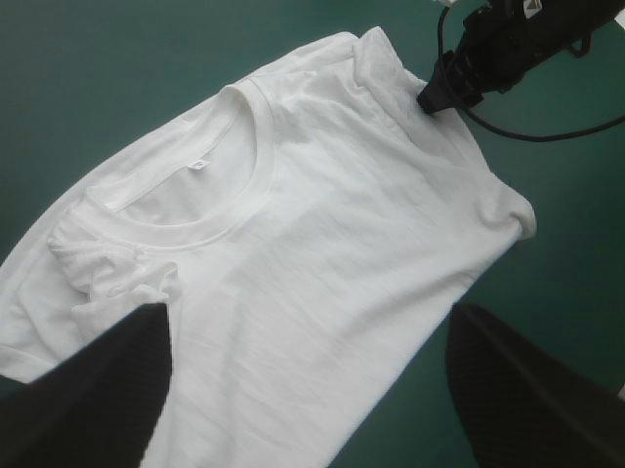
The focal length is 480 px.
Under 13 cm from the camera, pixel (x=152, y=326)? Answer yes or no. yes
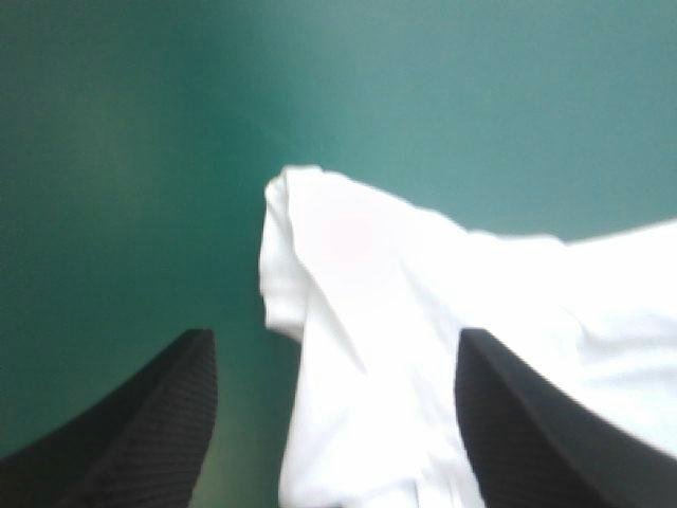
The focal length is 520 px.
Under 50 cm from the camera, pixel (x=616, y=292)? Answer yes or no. yes
